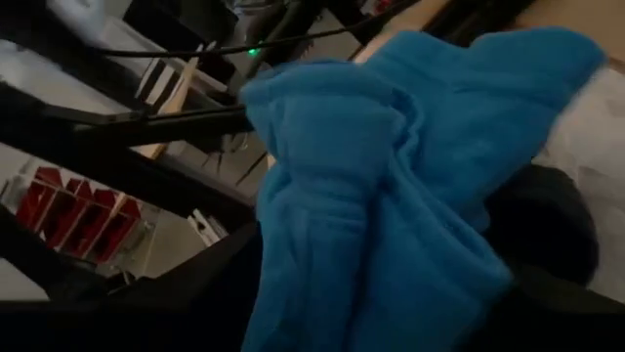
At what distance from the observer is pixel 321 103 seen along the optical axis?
0.094 m

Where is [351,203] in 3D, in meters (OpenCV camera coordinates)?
(0.010, 0.007, 0.085)

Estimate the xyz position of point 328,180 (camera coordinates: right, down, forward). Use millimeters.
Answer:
(4, 1, 87)

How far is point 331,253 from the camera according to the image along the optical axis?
3.24 inches

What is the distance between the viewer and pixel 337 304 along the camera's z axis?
0.083 m

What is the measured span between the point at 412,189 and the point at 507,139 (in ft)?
0.103

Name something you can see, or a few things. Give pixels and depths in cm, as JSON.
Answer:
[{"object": "blue cloth", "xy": [391, 196], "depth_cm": 8.6}]

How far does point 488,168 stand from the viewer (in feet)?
0.289

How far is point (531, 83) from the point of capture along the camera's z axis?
0.089 meters

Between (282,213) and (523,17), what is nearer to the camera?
(282,213)

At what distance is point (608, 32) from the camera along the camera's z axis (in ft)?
0.663

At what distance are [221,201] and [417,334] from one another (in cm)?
30.3

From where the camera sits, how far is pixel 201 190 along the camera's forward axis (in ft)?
1.114

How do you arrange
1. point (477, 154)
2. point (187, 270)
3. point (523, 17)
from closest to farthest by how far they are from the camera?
point (187, 270) → point (477, 154) → point (523, 17)

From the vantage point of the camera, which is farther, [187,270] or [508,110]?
[508,110]

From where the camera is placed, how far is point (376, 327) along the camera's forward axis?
8.1 centimetres

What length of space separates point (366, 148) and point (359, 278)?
3.5cm
